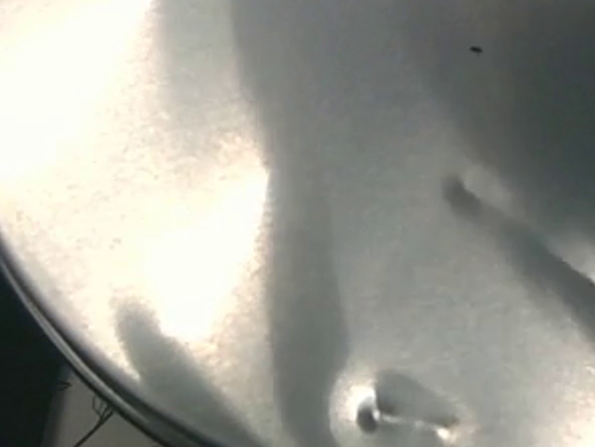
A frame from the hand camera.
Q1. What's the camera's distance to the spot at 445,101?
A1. 0.06 metres

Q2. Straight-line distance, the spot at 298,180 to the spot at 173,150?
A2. 0.01 metres

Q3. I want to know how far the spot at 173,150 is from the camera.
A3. 0.06 metres

